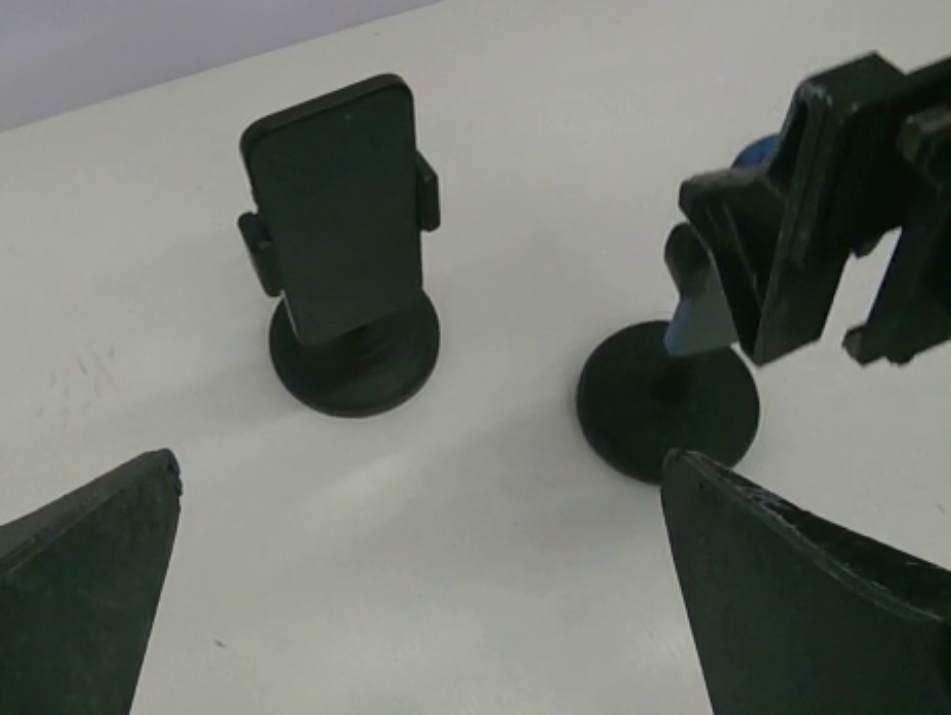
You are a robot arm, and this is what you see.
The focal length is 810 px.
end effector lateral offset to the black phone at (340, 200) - left by 4 cm
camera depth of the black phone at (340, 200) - 34 cm
